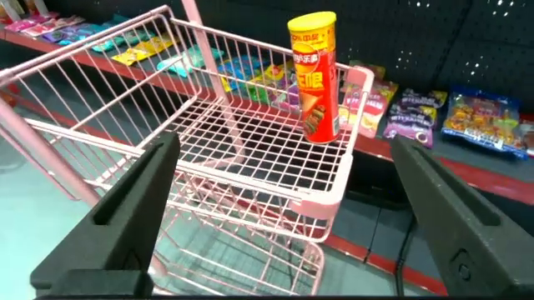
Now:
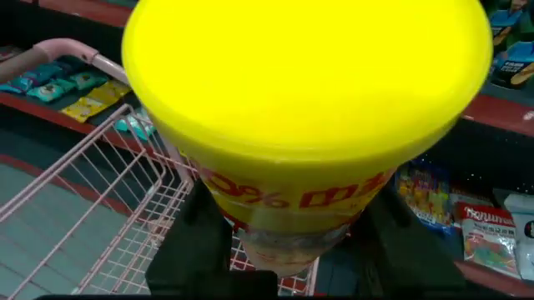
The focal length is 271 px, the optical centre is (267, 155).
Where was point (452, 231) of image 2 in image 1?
[526, 156]
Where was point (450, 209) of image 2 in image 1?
[521, 136]
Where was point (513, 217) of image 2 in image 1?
out of view
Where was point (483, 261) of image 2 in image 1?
out of view
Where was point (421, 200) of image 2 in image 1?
[483, 124]
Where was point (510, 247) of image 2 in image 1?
out of view
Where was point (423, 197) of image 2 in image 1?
[485, 122]
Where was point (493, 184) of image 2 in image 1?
out of view
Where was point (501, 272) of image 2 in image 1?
out of view
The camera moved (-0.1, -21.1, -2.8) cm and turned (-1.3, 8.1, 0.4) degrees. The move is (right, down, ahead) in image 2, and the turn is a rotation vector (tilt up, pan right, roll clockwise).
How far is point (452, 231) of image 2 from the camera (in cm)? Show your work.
Match in image 1: (526, 156)
Lens distortion: small
Without the rotation = (526, 156) rotated by (1.3, -8.1, -0.4) degrees = (461, 149)
Disparity in y = 149 - 231 = -82 px
Pixels from centre = 149 - 155 = -6 px
Depth = (focal length * move down - pixels from centre * move ahead) / disparity = (271 * (-21.1) - (-6) * (-2.8)) / (-82) = (-5718.1 - 16.8) / (-82) = -5734.9 / (-82) = 69.9 cm
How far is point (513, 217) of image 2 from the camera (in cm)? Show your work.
Match in image 1: out of view, so can't triangulate
Depth by eye ≈ 70.3 cm
